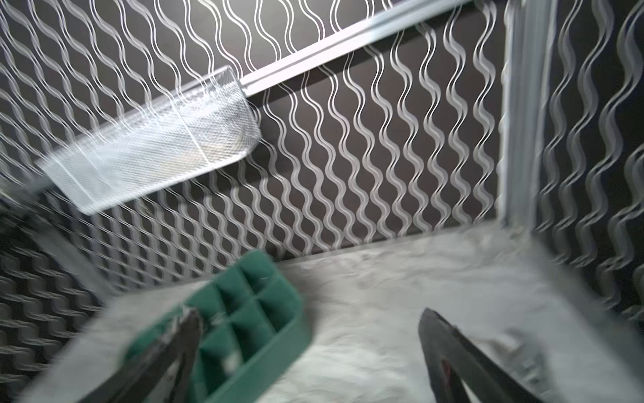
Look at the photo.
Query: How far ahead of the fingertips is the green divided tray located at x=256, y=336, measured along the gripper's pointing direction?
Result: 216mm forward.
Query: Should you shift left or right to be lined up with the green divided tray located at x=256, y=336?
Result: My answer: left.
